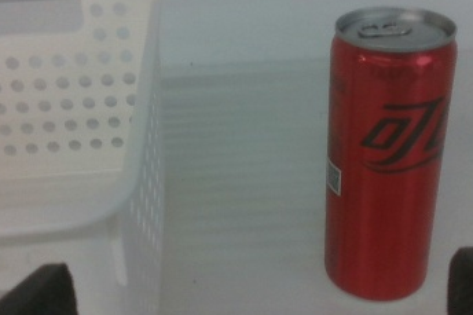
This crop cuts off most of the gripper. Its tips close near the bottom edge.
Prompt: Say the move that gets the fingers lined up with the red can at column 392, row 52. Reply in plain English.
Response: 56 millimetres to the right and 14 millimetres up, then it's aligned.

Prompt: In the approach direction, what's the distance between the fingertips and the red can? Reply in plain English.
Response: 151 millimetres forward.

